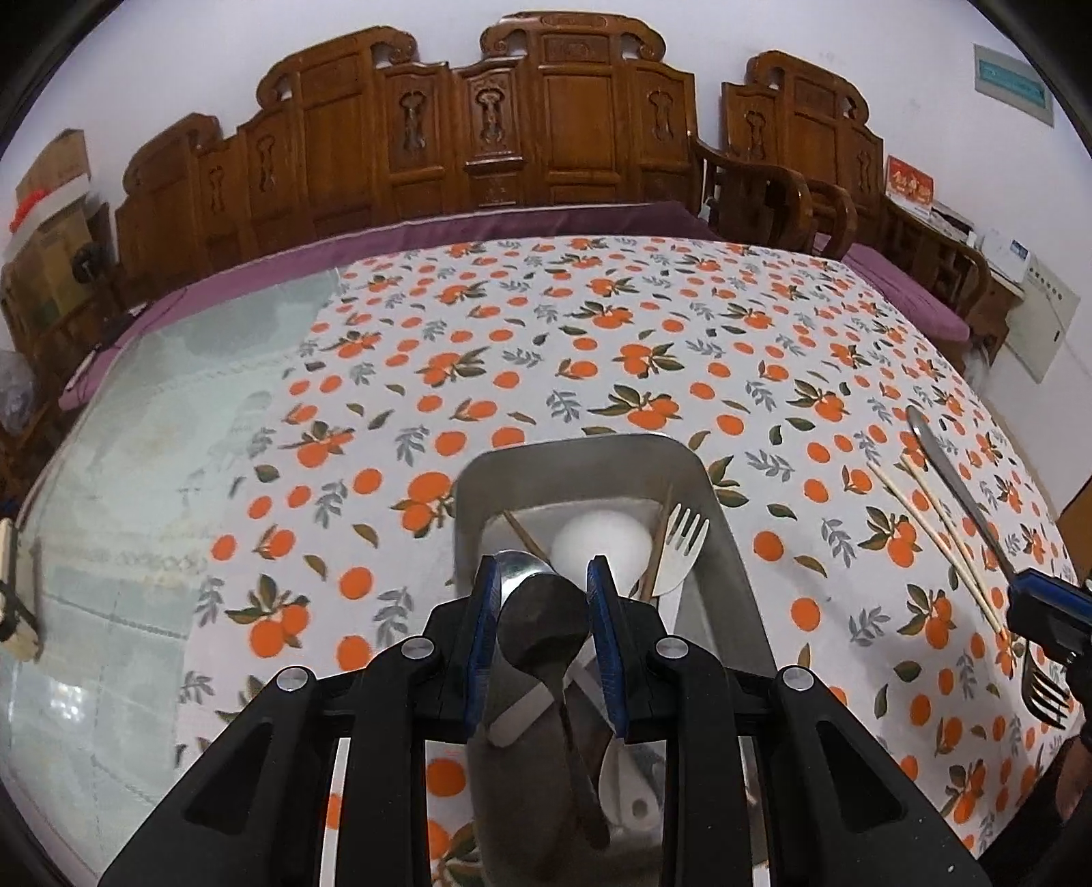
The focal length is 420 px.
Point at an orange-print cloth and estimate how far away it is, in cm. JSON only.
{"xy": [764, 358], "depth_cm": 35.0}
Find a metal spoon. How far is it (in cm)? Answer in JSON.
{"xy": [544, 645], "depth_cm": 12.1}
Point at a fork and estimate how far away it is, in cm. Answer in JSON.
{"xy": [688, 528], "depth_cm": 20.5}
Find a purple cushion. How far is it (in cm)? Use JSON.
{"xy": [862, 260], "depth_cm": 86.2}
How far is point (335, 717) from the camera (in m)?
0.06
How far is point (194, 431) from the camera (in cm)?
31.5
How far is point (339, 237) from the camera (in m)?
0.96
